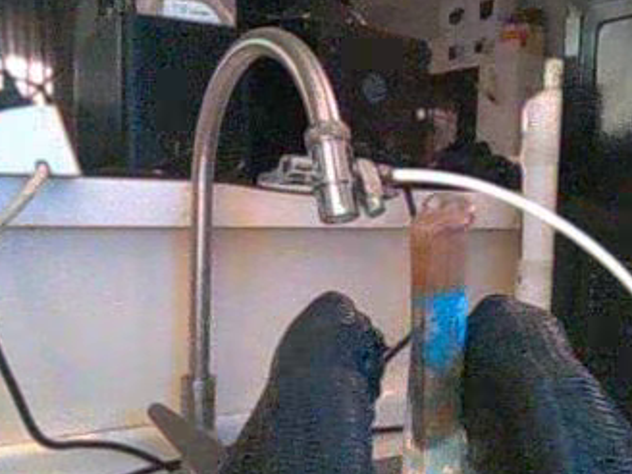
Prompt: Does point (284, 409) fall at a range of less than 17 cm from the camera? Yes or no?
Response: yes

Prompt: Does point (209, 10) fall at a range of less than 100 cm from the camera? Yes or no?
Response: yes

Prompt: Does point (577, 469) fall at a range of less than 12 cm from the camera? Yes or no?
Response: yes

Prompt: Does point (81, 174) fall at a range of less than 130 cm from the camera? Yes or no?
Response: yes

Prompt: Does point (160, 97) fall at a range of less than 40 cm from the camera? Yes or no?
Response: no

